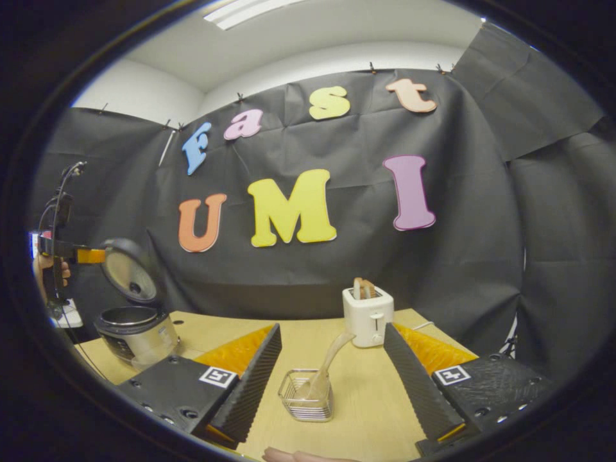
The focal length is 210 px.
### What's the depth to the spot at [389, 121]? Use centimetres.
Around 59.5 cm

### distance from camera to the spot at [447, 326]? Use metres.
Around 0.520 m

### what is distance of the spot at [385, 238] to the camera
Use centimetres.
Around 59.3 cm

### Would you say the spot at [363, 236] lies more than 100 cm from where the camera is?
Nope

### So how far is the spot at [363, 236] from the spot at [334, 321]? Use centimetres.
Around 32.3 cm

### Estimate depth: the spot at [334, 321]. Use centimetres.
Around 61.8 cm

